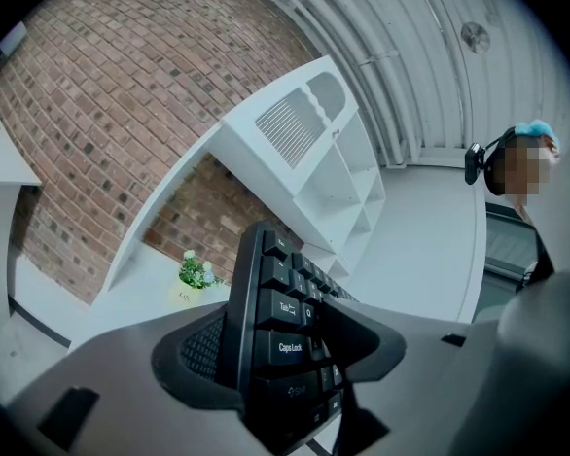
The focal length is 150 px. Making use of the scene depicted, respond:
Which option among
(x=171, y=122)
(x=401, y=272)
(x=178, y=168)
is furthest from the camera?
(x=401, y=272)

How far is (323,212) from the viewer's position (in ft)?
2.957

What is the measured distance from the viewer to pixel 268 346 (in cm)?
6.9

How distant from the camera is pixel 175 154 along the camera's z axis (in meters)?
0.466

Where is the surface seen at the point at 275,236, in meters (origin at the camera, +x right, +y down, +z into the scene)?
(-0.007, 0.007, 0.114)

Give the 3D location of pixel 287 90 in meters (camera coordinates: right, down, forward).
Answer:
(0.011, -0.427, 0.356)

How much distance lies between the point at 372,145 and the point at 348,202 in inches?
42.79

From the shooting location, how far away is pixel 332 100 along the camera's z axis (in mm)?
498

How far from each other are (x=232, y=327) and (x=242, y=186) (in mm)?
669

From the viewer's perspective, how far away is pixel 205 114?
490 mm

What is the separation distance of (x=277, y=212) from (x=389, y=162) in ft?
4.824

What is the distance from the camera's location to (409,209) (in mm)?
1153

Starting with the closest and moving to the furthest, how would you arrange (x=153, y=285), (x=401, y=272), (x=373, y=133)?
1. (x=153, y=285)
2. (x=401, y=272)
3. (x=373, y=133)

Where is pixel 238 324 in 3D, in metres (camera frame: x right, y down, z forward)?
(-0.027, 0.057, 0.075)

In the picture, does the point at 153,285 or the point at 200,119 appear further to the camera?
the point at 200,119

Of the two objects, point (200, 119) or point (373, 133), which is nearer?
point (200, 119)

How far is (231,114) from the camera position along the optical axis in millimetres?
287

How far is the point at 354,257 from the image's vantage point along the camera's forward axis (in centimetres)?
91.2

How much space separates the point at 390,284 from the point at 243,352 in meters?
1.267

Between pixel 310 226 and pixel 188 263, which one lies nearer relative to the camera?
pixel 188 263

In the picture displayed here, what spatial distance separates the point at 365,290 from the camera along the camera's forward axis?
3.432ft

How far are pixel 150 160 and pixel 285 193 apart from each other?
0.545 m

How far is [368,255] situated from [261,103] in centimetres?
130.9
